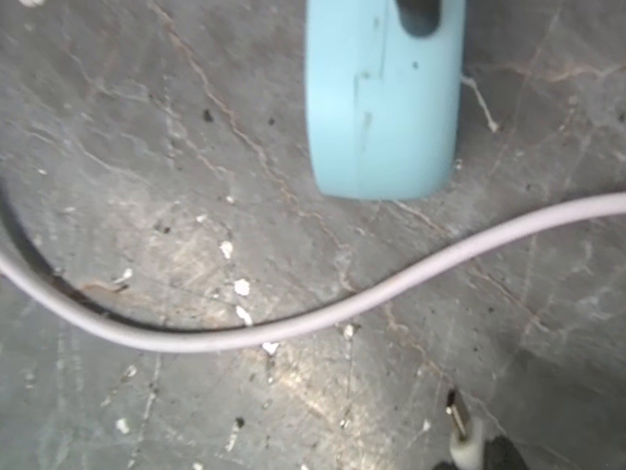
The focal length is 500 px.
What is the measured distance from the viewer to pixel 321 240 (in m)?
0.12

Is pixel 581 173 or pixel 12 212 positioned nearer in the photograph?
pixel 581 173

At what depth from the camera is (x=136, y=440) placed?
5.07 inches

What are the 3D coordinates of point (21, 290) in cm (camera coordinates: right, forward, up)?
(-6.1, 13.2, -1.1)

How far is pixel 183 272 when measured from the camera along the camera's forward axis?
0.413 ft

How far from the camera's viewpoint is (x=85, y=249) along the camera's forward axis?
0.13 m

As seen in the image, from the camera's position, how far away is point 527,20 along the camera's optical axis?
109mm

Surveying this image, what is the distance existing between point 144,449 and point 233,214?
0.05 metres

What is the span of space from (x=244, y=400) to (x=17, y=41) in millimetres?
91

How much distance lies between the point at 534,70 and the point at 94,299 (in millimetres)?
112

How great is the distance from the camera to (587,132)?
0.353ft

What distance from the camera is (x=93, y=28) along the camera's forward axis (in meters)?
0.13

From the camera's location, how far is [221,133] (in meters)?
0.12

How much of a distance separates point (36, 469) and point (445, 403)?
0.300ft

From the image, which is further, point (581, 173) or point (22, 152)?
point (22, 152)

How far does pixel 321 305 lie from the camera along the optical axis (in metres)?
0.12

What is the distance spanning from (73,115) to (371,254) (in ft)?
0.24

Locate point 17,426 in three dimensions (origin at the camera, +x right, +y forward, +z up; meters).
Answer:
(-0.062, 0.133, -0.038)

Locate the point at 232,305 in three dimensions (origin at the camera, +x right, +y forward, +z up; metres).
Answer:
(-0.016, 0.124, -0.014)

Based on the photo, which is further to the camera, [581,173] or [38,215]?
[38,215]
